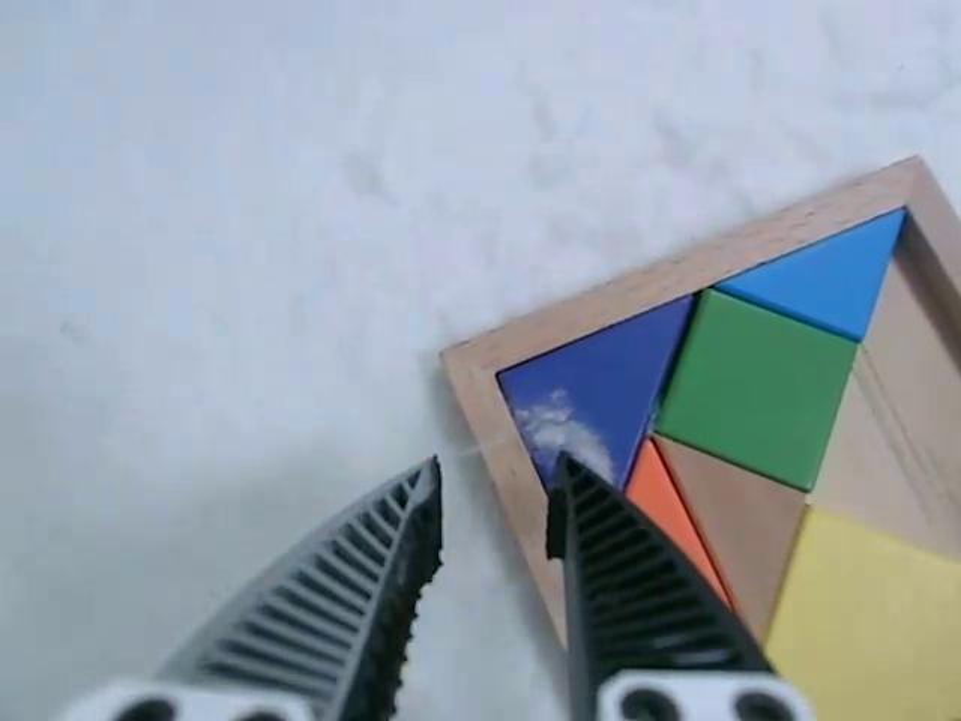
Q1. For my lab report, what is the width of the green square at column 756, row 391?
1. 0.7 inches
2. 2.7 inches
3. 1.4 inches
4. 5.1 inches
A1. 3

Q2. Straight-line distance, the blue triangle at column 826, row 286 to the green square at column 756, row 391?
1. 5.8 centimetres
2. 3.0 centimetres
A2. 2

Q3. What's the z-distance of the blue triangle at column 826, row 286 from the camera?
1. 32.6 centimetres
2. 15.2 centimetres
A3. 2

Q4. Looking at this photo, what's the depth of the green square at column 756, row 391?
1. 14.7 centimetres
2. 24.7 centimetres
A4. 1

